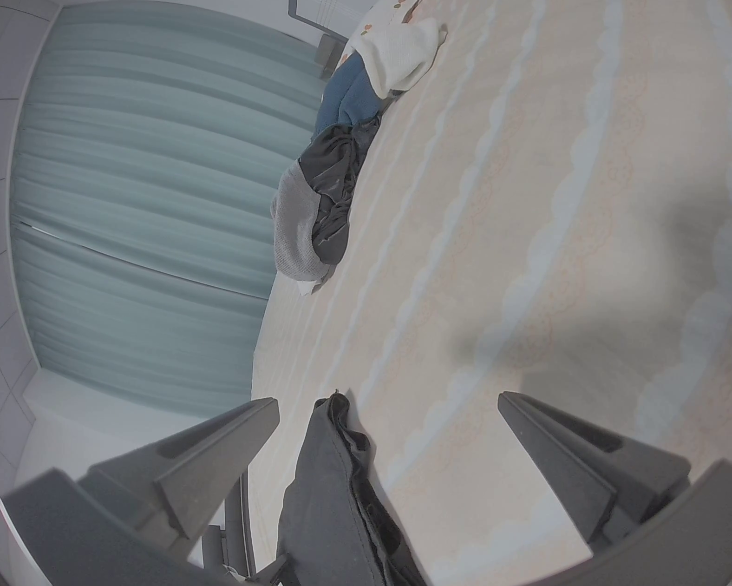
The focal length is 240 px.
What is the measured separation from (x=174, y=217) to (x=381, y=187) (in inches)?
64.01

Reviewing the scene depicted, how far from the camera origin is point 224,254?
58.87 inches

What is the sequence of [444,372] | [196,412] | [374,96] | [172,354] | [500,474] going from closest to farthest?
[500,474], [444,372], [374,96], [172,354], [196,412]

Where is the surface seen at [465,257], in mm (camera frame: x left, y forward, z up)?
(-63, 143, 22)

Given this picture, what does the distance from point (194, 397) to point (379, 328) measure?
2623 mm

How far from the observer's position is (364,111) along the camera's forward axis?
349 mm

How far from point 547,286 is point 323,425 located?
0.736ft

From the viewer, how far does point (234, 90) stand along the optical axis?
1.03 meters

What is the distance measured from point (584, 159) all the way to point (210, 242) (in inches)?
70.33

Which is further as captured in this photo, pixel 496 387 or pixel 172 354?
pixel 172 354

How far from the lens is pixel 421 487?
0.416 ft

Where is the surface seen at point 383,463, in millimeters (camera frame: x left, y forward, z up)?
(-12, 166, -133)

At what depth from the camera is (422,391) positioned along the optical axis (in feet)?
0.50

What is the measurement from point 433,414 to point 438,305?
0.231ft

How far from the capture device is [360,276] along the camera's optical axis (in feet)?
0.92

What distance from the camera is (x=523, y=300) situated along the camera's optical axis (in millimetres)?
102

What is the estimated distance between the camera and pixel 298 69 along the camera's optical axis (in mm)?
1074

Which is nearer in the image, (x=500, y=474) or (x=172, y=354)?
(x=500, y=474)

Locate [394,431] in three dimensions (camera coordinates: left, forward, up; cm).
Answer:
(-2.0, 16.5, -10.3)

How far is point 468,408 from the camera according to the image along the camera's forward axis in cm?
11.6

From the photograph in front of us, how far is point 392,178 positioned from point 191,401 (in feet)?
8.95

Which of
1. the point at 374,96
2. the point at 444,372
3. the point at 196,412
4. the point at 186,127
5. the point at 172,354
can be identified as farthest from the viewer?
the point at 196,412

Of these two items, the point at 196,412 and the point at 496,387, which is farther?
the point at 196,412
